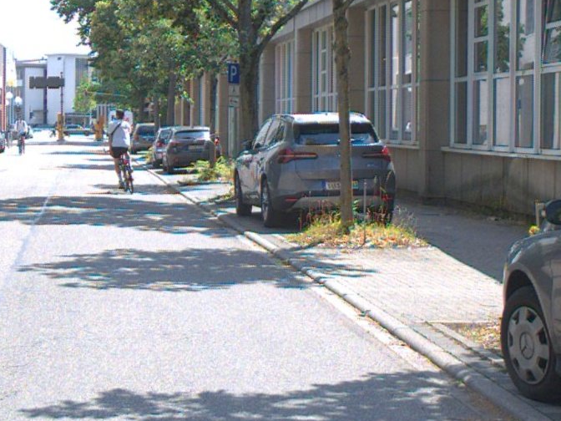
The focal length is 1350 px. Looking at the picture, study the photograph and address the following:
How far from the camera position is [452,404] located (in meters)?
7.70

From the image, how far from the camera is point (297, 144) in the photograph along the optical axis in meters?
19.7

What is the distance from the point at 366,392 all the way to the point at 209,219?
14559mm

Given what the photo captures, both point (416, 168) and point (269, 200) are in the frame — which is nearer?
point (269, 200)

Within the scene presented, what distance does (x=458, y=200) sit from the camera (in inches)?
978

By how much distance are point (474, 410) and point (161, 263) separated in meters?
7.64

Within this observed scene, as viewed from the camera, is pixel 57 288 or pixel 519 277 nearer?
pixel 519 277

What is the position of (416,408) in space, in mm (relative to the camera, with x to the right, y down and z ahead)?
(736, 1025, 7559)

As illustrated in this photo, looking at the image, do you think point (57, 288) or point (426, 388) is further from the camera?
point (57, 288)

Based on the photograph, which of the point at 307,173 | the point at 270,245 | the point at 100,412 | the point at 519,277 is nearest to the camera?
the point at 100,412

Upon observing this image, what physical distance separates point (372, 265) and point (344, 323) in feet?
14.5

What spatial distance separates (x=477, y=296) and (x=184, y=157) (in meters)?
31.3

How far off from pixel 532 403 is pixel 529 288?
61cm

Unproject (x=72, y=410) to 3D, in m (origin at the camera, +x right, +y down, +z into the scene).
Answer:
(-1.12, 1.02, 7.24)

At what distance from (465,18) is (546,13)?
15.8 feet

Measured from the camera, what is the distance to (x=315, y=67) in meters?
40.5

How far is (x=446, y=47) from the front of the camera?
2540 centimetres

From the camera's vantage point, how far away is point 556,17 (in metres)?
20.7

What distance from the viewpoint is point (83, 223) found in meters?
20.5

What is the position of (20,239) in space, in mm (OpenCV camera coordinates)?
(-3466, 375, 17813)

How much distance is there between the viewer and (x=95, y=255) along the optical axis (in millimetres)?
15702

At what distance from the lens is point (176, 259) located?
50.8 feet

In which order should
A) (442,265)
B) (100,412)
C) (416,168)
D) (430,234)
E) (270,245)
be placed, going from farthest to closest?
(416,168) > (430,234) > (270,245) > (442,265) > (100,412)
